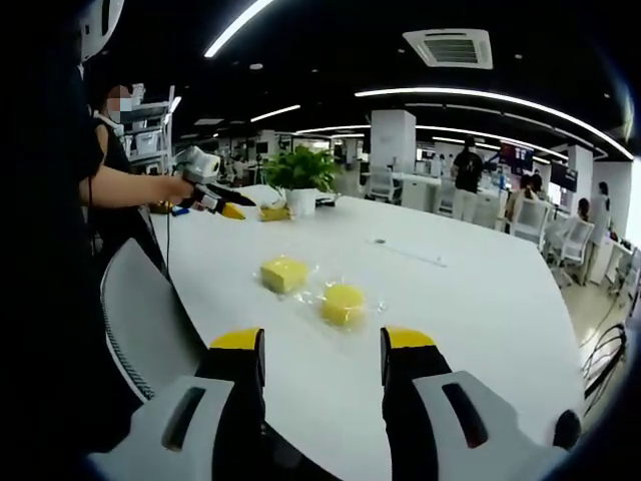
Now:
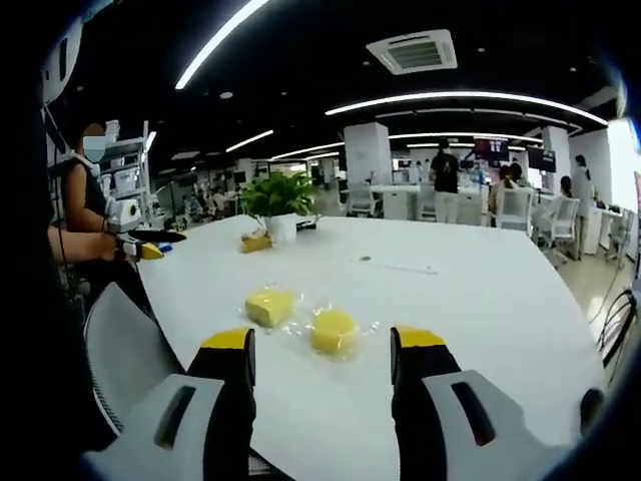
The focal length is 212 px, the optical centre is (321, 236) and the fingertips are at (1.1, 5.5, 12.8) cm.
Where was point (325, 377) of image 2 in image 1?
[331, 347]
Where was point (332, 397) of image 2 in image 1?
[335, 365]
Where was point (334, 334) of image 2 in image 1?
[343, 306]
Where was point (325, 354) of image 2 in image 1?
[333, 324]
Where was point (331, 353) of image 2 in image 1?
[339, 324]
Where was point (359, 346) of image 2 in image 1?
[365, 320]
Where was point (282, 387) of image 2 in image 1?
[291, 355]
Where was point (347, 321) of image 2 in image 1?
[356, 296]
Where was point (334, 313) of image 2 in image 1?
[345, 287]
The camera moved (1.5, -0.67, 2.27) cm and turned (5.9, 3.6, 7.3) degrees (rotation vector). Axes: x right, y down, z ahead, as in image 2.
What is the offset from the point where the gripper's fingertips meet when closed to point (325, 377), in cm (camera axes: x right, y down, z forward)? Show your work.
Same point in image 1: (331, 347)
Lens distortion: too large to triangulate
Depth by eye ≈ 26.7 cm
Right of the camera ≈ 0.5 cm
Down from the camera ≈ 21.0 cm
Offset = (right, down, depth) - fingertips = (0.5, 21.0, 26.7) - (1.1, 5.5, 12.8) = (-0.6, 15.5, 13.9) cm
Is that point where the fingertips would close? no
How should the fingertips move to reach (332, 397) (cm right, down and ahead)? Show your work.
Same point in image 1: (335, 365)
Lens distortion: too large to triangulate
Depth by eye ≈ 22.9 cm
Right of the camera ≈ 1.4 cm
Down from the camera ≈ 22.0 cm
Offset = (right, down, depth) - fingertips = (1.4, 22.0, 22.9) - (1.1, 5.5, 12.8) = (0.3, 16.5, 10.1) cm
Is that point where the fingertips would close? no
